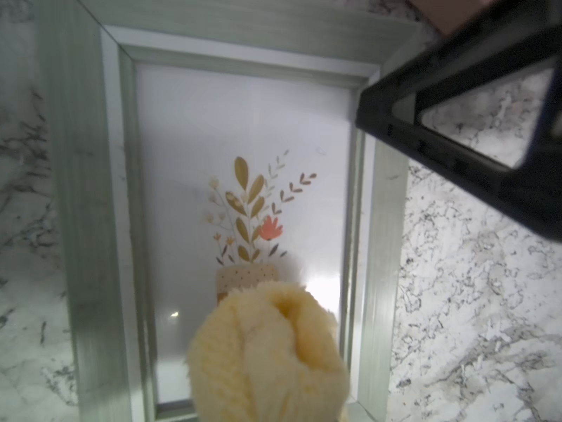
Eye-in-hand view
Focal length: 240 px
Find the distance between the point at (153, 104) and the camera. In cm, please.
Roughly 10.2 centimeters.

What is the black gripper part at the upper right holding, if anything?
nothing visible

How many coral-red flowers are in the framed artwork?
There is one coral-red flower.

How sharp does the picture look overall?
It looks somewhat soft and hazy rather than crisp.

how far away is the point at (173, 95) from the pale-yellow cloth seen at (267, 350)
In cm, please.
Roughly 10.1 centimeters.

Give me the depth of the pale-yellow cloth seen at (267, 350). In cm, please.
Roughly 6.1 centimeters.

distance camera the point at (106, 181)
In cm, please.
Roughly 9.9 centimeters.

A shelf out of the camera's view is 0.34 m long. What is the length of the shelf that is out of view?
0.34 m

